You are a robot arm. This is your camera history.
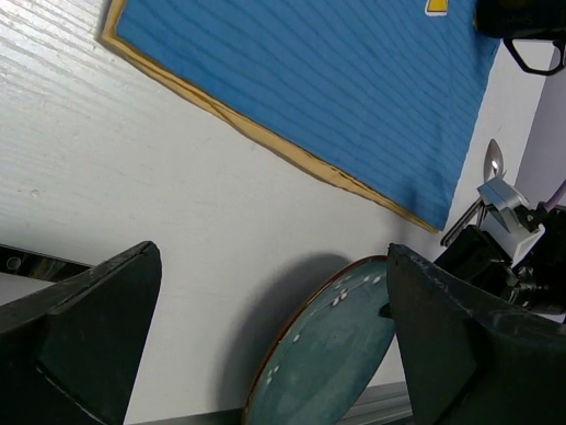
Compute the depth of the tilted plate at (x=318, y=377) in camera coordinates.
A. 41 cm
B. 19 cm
A
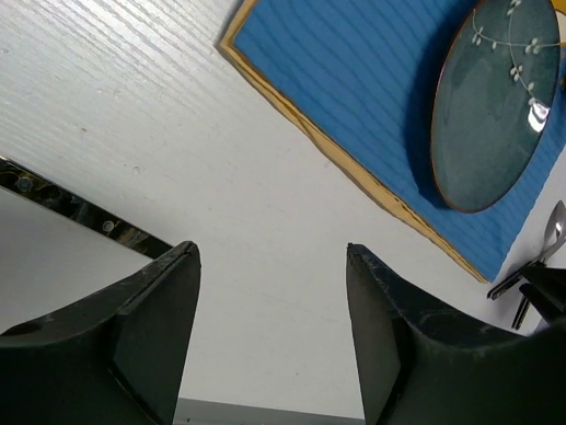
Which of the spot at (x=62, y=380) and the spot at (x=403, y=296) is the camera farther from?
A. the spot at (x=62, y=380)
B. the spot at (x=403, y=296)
B
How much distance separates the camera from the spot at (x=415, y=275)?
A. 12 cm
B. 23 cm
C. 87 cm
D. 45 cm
D
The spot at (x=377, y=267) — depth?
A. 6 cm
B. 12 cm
B
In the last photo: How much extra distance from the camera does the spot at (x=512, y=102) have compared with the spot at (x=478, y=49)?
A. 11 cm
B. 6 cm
B
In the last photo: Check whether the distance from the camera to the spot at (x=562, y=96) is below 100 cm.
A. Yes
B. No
A
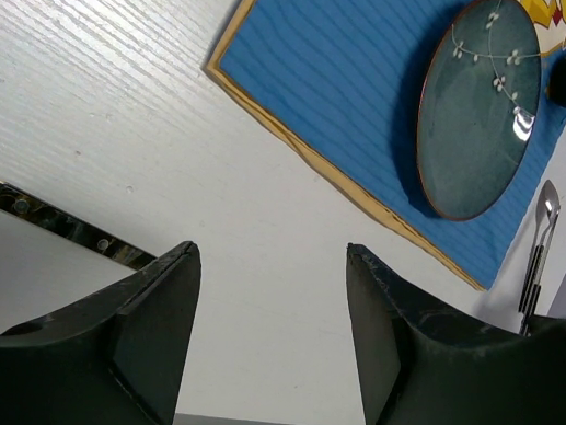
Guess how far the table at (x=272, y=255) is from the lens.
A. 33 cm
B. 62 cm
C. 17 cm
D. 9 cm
A
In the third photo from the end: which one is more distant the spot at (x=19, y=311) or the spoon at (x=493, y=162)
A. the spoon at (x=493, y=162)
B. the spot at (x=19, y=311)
A
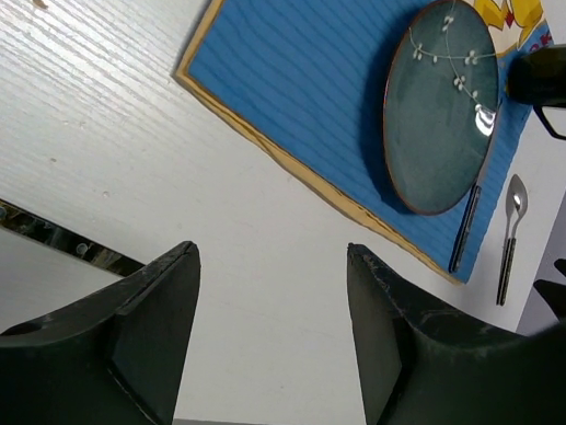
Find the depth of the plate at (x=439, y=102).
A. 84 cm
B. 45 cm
B
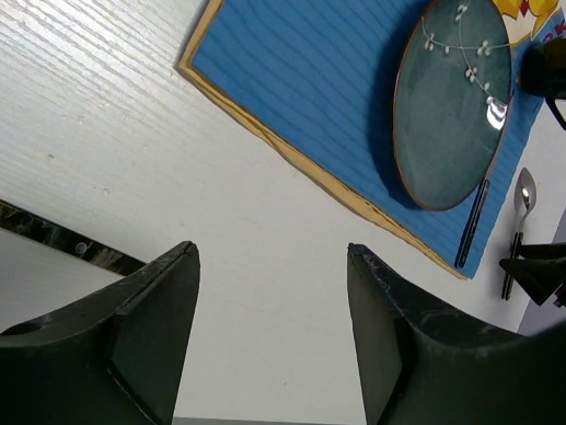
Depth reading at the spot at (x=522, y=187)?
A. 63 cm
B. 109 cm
A
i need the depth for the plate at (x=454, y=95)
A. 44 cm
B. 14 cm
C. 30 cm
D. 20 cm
A
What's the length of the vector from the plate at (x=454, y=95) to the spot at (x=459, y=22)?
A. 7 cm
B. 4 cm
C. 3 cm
A
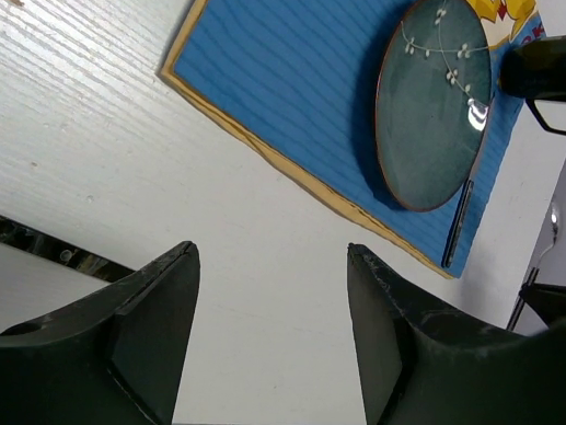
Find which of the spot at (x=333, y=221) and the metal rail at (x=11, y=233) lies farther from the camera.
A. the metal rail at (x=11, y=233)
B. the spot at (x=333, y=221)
B
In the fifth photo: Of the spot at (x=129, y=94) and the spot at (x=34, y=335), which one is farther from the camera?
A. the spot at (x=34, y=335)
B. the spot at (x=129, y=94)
B
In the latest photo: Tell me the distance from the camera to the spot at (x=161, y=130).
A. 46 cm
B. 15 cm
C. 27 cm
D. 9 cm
C
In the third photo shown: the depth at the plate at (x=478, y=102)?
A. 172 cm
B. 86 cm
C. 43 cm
C
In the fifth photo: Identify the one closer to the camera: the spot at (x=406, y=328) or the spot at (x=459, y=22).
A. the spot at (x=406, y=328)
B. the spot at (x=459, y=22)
A
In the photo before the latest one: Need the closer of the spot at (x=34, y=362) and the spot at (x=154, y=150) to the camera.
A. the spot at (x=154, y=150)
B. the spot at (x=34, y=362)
B
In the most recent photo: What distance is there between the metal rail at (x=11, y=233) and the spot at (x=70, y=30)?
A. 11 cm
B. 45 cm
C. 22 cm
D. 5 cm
A
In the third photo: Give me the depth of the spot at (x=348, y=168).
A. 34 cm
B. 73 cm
A
